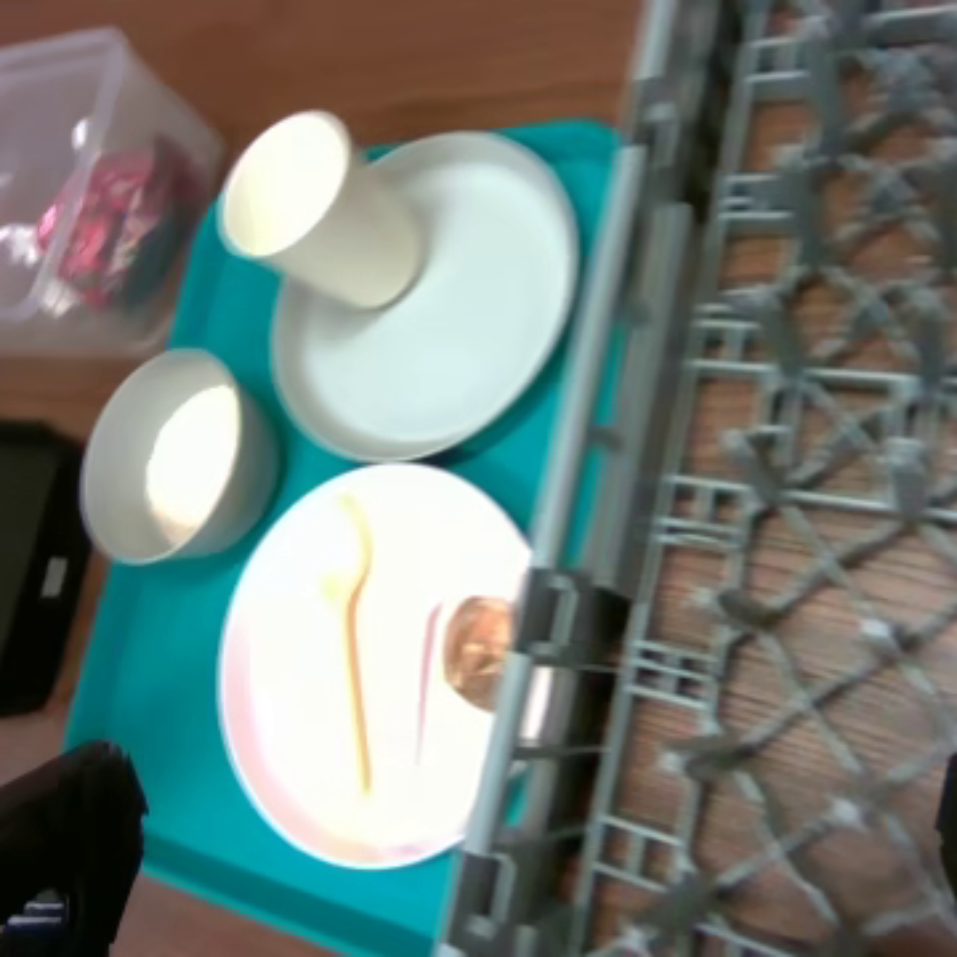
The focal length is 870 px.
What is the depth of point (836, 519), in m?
0.344
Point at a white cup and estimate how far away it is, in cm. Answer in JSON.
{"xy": [315, 216], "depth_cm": 41.6}
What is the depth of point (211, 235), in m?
0.554
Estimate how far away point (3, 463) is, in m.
0.603
